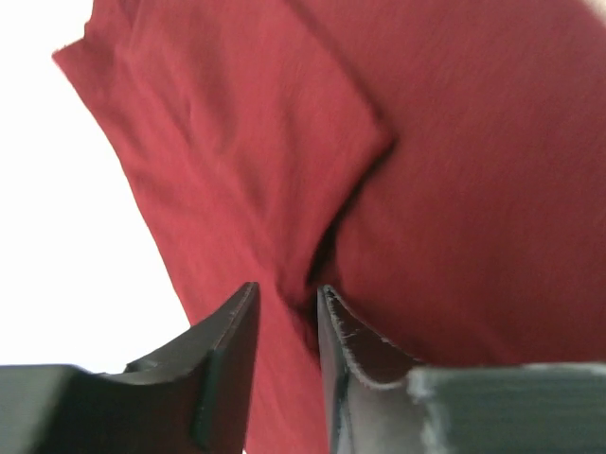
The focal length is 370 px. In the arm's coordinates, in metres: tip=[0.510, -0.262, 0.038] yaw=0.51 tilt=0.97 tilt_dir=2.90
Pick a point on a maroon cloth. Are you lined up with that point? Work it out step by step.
Maroon cloth: at (399, 151)
Spot straight below the gripper: (315, 281)
Gap right in the picture ≈ 0.034 m
Gap up in the picture ≈ 0.055 m
Picture right, in the arm's axes = (cos(yaw), sin(yaw)) = (cos(0.51), sin(0.51)) = (0.873, 0.488)
Picture up, in the arm's axes = (-sin(yaw), cos(yaw)) = (-0.488, 0.873)
Move = gap right * picture right + gap up * picture up = 0.034 * (0.873, 0.488) + 0.055 * (-0.488, 0.873) = (0.003, 0.065) m
New position = tip + move = (0.510, -0.262) + (0.003, 0.065) = (0.513, -0.197) m
Length of the move = sqrt(0.003^2 + 0.065^2) = 0.065 m
Lined up (within 0.02 m)? 0.065 >= 0.02, so no
